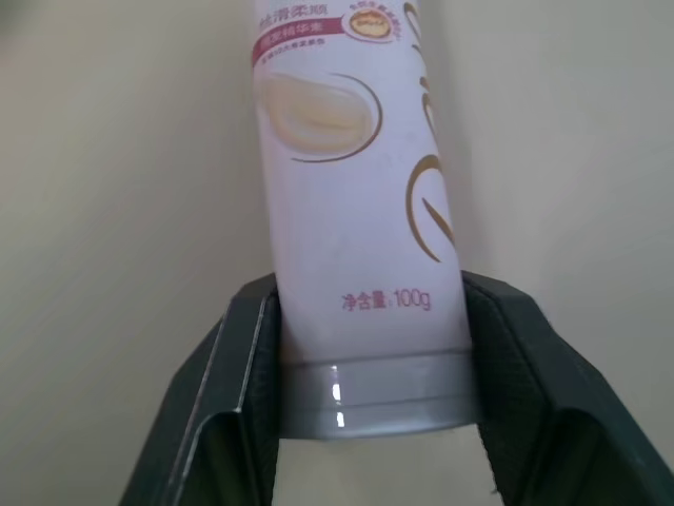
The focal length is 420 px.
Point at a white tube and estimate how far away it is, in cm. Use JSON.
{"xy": [377, 339], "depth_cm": 7.2}
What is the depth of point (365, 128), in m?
0.08
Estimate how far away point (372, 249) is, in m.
0.08
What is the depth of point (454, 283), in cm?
8.0
